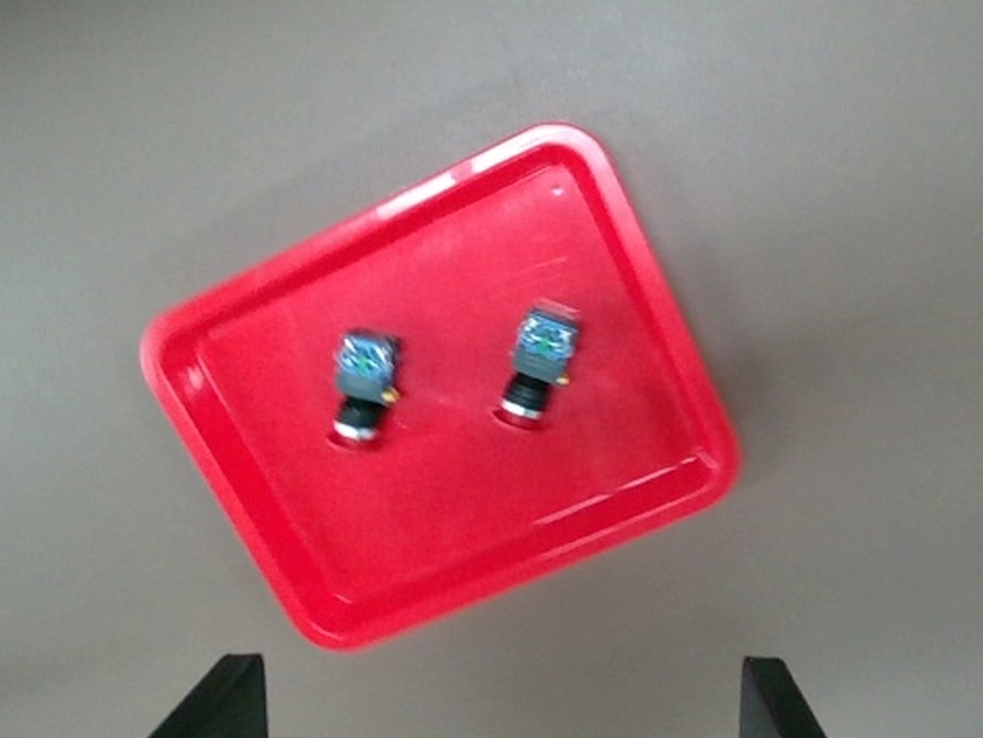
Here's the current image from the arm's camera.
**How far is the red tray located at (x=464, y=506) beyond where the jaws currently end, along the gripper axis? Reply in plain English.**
The remaining forward travel before the fingers are even with the red tray located at (x=464, y=506) is 39.5 centimetres.

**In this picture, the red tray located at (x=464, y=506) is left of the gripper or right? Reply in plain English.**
Horizontally, the red tray located at (x=464, y=506) is offset from the gripper to the left.

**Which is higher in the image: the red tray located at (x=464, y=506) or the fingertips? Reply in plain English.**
The red tray located at (x=464, y=506) is higher in the image.

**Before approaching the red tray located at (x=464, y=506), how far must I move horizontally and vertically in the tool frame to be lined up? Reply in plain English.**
The in-plane displacement from the gripper axis to the red tray located at (x=464, y=506) amounts to 5.5 centimetres to the left and 6.7 centimetres down.

